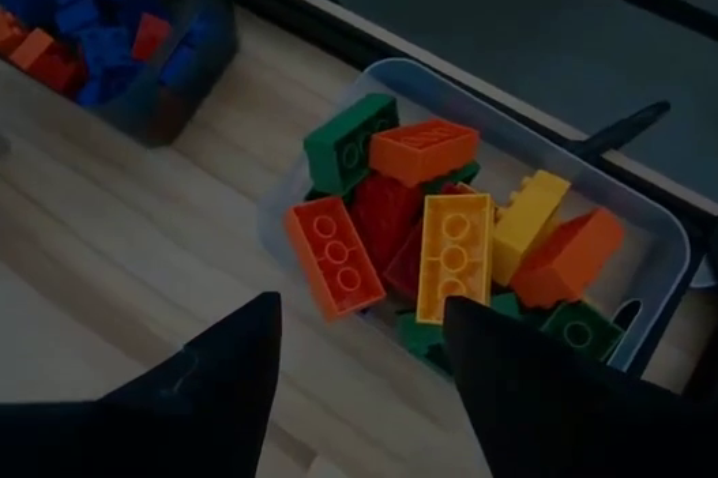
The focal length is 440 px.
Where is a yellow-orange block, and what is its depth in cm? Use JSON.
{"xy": [522, 226], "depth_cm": 22.9}
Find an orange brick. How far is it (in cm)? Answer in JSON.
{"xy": [559, 271], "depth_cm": 21.1}
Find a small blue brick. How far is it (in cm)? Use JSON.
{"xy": [105, 41], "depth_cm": 31.9}
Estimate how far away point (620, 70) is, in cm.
117.1
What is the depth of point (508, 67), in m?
1.21
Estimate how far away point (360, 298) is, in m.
0.24
